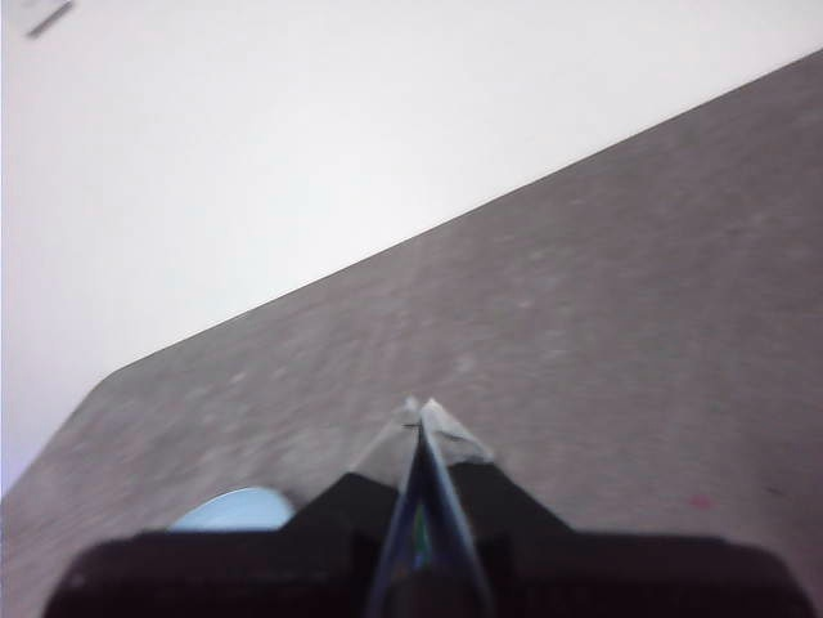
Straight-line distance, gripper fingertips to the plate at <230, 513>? 43.1 cm.
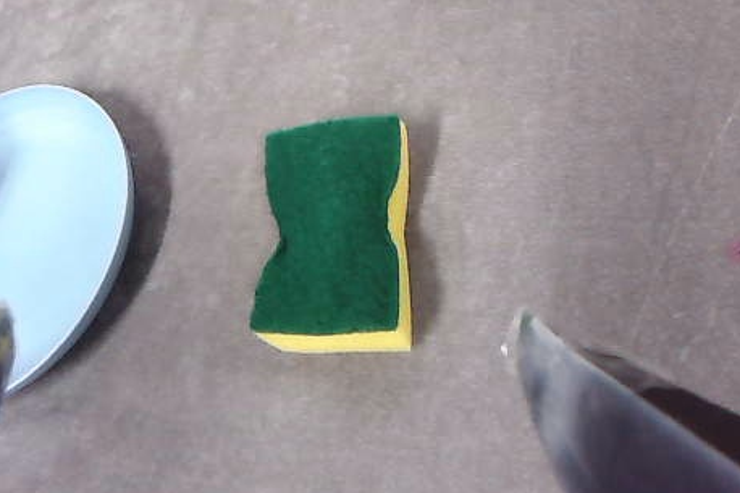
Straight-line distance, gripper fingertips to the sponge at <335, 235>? 17.8 cm.
